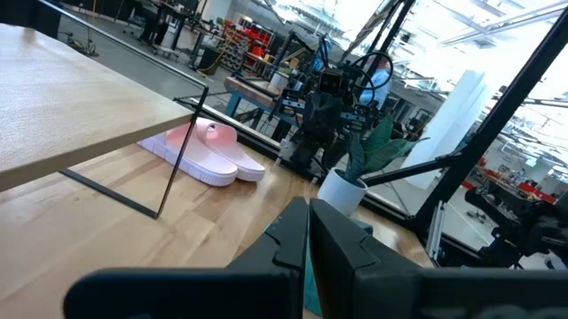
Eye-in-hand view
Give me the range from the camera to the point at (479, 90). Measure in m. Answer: 3.38
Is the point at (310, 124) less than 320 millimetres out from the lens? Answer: Nope
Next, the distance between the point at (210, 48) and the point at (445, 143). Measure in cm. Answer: 357
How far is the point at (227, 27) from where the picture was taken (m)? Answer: 4.30
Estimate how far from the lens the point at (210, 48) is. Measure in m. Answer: 4.35
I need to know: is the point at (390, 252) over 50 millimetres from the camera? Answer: Yep
